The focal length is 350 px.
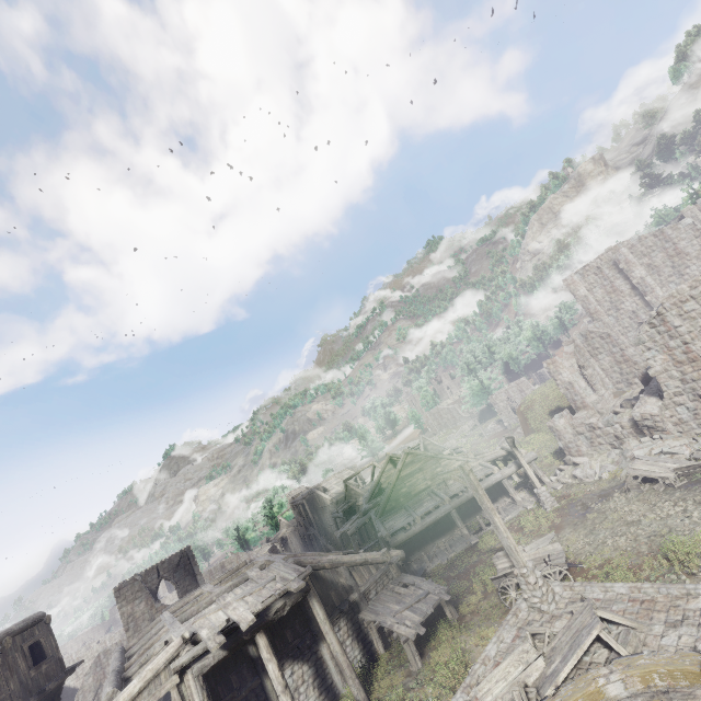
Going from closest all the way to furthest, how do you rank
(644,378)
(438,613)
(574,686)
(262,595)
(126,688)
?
(574,686) < (126,688) < (262,595) < (438,613) < (644,378)

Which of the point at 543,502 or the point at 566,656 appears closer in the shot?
the point at 566,656

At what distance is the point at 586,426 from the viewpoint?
76.4 feet

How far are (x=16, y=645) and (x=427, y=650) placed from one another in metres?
18.1

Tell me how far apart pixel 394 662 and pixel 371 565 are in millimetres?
3811

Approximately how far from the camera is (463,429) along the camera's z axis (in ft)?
253

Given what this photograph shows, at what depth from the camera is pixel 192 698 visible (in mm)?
11047

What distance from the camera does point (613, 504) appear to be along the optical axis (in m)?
17.7

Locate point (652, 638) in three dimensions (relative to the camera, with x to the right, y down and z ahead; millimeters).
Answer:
(7029, 6697, 8164)

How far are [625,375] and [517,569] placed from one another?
84.6ft

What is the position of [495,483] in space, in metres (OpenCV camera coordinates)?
(9.65, 8.85, 23.31)

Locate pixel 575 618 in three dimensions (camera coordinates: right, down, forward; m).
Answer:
(5.74, 6.83, 8.95)

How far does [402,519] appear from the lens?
23109 millimetres

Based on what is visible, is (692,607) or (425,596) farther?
(425,596)

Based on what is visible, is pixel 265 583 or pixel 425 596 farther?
pixel 425 596

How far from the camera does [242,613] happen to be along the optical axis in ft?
40.6

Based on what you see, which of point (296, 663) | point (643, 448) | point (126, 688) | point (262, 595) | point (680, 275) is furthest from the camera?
point (680, 275)

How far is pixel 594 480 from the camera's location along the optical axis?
21.5m

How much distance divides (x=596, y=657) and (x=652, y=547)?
7483 millimetres

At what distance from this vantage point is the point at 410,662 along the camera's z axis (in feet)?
45.3

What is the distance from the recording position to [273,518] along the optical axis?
78000 mm

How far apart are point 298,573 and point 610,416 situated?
69.1ft

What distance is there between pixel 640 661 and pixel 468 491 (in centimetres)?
1644
